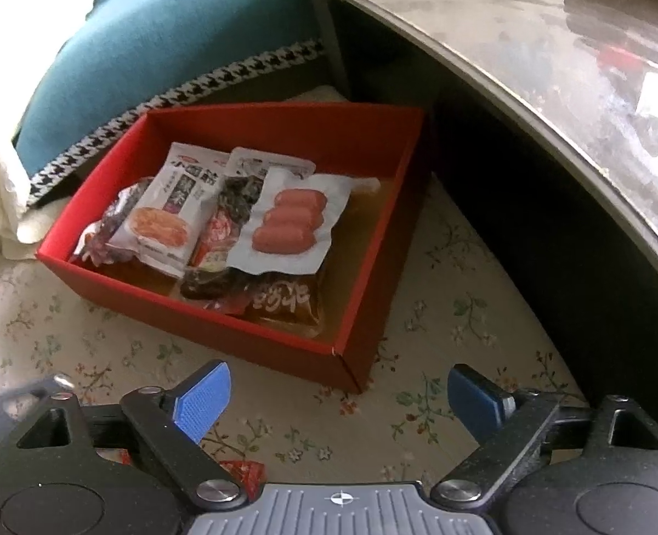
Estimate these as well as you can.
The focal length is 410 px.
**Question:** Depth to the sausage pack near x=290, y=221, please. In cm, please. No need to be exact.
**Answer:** Estimated at 26 cm.

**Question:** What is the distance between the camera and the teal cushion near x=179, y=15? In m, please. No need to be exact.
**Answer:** Approximately 0.33 m.

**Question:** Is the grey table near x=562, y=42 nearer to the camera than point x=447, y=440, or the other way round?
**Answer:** I'd say the grey table near x=562, y=42.

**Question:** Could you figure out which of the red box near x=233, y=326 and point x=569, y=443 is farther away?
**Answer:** It would be the red box near x=233, y=326.

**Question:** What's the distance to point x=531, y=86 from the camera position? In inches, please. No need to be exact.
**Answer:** Close to 6 in.

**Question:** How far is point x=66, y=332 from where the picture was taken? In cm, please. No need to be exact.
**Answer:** I'd say 31 cm.

